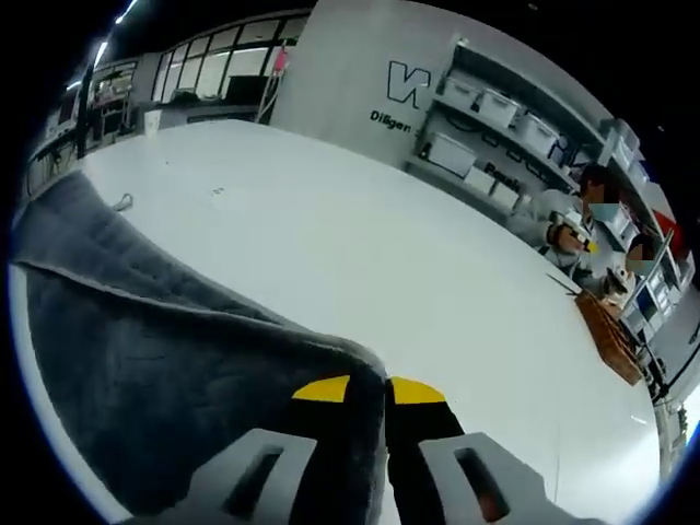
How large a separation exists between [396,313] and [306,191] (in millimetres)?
241

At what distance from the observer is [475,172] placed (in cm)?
163.4

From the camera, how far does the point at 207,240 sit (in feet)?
0.623

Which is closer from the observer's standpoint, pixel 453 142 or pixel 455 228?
pixel 455 228

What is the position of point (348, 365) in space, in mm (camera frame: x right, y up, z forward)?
(-6, -50, 117)

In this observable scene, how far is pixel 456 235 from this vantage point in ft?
1.360

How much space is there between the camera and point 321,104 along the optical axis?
2.025 metres

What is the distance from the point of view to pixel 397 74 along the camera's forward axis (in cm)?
168.9

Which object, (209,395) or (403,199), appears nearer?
(209,395)

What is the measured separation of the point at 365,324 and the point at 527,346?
8.71 inches

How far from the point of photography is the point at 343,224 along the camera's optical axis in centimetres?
29.4

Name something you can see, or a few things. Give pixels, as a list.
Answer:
- towel (131,350)

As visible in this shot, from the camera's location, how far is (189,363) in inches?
3.86

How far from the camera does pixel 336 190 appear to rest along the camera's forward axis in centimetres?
38.0

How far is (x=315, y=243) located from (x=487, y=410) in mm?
232

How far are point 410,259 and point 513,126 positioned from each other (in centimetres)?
192.9

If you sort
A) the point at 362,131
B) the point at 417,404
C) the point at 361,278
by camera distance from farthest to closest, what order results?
1. the point at 362,131
2. the point at 361,278
3. the point at 417,404

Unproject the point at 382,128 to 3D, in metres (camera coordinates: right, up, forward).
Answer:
(0.225, 1.487, 2.058)
